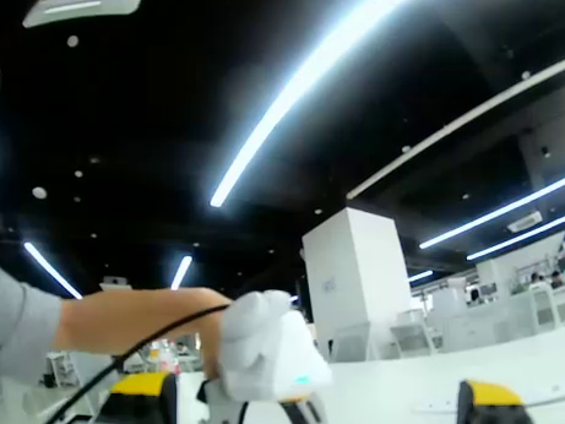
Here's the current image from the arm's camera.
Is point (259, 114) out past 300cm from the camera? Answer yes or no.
No.
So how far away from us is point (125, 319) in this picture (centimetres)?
21.7cm.
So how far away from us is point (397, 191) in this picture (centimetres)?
327.0cm.
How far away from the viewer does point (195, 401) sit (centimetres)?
57.3cm.
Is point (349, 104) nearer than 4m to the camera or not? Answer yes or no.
Yes.
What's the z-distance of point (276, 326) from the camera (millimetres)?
154mm.
